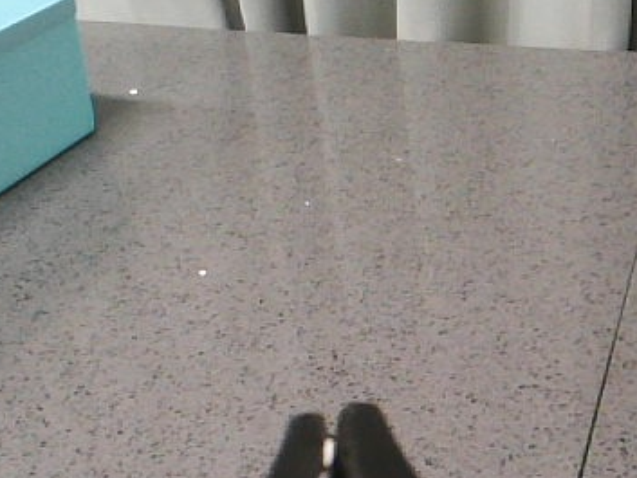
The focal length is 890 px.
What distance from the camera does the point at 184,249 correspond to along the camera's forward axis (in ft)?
1.673

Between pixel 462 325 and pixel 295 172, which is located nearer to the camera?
pixel 462 325

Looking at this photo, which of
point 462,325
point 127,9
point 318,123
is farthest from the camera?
point 127,9

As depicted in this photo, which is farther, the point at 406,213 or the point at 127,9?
the point at 127,9

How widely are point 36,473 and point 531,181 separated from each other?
317mm

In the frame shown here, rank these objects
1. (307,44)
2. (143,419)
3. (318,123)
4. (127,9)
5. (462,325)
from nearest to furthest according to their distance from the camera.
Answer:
(143,419) → (462,325) → (318,123) → (307,44) → (127,9)

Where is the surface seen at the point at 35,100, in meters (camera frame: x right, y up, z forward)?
(-0.187, 0.092, 0.590)

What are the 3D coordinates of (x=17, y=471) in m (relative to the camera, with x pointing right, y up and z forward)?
(-0.127, -0.098, 0.380)

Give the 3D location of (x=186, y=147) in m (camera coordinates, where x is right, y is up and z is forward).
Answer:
(-0.092, 0.064, 0.620)

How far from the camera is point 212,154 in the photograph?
0.606 metres

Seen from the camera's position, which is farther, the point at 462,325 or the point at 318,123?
the point at 318,123

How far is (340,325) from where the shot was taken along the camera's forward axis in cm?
43.6

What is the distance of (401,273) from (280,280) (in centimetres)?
6.4

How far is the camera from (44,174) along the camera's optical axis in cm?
60.7

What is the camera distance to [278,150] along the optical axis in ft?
1.968

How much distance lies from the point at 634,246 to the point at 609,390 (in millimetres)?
110

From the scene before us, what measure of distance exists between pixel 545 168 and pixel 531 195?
33mm

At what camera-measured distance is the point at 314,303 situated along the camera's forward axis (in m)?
0.452

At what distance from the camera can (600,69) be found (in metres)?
0.646

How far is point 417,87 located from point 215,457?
1.207ft

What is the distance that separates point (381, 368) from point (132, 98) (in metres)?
0.381

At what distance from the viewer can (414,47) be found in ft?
2.373

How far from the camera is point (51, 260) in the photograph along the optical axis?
51.4 cm
